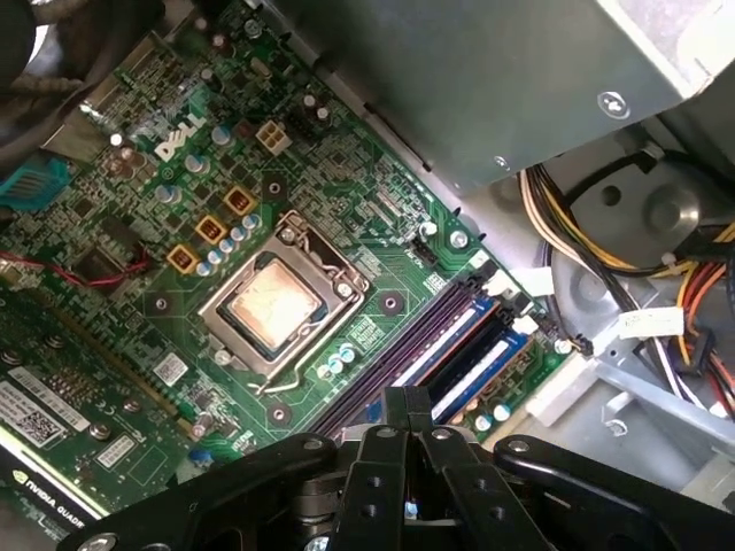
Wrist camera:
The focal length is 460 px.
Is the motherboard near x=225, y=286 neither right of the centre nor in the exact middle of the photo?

yes

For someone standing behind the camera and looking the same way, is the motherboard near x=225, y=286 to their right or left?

left

